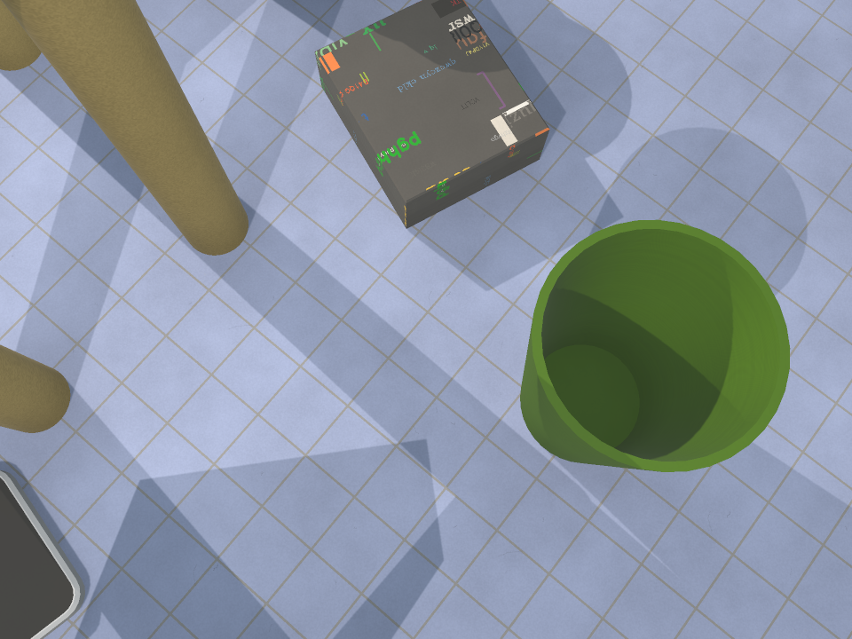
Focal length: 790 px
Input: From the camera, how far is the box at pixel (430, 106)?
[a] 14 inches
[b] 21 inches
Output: a
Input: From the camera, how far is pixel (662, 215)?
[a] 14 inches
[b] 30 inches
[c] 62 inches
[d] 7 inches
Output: a
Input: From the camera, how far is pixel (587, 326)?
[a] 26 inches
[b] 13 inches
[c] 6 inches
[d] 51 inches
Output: b
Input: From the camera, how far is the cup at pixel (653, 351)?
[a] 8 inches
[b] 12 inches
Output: b
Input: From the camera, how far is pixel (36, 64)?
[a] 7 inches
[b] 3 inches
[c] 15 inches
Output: c
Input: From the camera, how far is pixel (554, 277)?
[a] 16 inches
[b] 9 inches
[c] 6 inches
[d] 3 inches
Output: b
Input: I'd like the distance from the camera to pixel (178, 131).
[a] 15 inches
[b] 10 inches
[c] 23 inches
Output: b
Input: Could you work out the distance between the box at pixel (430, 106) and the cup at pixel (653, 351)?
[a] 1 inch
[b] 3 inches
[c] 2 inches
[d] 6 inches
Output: d
